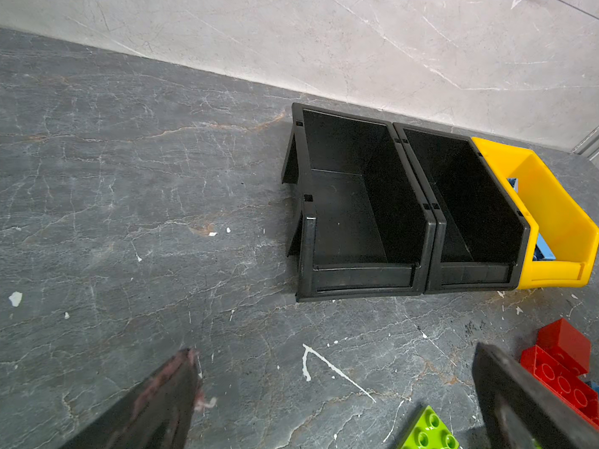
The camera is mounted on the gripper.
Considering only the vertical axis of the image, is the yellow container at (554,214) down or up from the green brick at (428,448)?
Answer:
Up
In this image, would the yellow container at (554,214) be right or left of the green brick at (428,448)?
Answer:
Right
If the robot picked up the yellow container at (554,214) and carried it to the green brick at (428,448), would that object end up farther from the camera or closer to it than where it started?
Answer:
Closer
